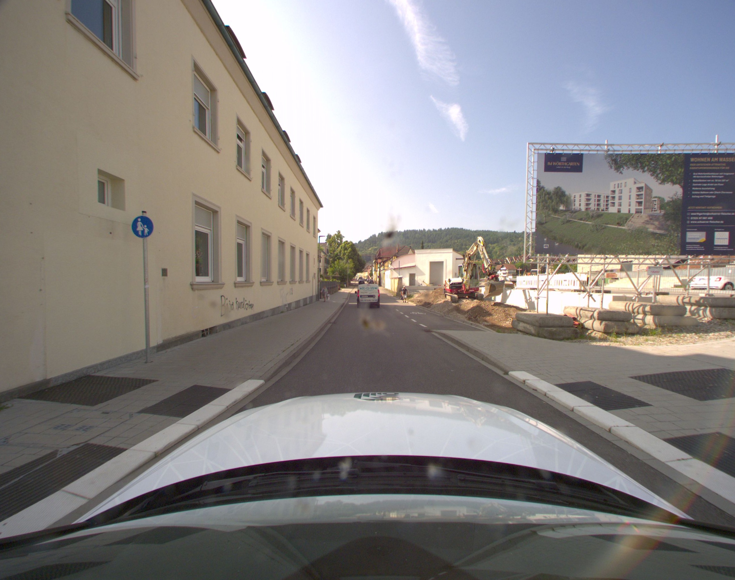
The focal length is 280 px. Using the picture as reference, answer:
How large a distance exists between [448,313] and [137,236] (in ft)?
46.4

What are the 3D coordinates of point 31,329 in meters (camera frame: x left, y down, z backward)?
(4.58, 0.54, -3.70)

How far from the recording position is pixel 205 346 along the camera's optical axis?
6.60 meters

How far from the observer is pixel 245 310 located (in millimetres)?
10349

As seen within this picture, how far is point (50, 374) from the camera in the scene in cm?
393

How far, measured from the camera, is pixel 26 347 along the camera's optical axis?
3.66m

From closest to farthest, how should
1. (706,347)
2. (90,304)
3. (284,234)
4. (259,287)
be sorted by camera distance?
(90,304) → (706,347) → (259,287) → (284,234)

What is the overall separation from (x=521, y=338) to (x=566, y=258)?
10.6 ft

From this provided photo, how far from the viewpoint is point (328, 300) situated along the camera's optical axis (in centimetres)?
2773

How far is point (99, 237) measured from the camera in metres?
4.61

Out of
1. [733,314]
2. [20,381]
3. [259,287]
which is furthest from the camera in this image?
[259,287]

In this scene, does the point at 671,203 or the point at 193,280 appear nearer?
the point at 193,280

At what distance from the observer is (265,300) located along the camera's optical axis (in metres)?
12.6

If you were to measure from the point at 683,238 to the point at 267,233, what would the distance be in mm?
14953

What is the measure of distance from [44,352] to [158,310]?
2112 mm

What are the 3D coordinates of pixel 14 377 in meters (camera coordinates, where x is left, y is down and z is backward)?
(4.56, 1.13, -3.51)

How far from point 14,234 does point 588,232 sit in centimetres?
1212

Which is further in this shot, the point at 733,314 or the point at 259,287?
the point at 259,287

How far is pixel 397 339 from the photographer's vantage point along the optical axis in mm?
8302

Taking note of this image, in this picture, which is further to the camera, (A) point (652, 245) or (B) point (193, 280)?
(A) point (652, 245)

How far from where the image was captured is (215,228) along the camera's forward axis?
8.41 metres

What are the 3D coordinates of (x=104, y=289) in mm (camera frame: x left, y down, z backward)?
(4611, 12, -4731)

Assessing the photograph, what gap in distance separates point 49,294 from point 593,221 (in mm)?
12284
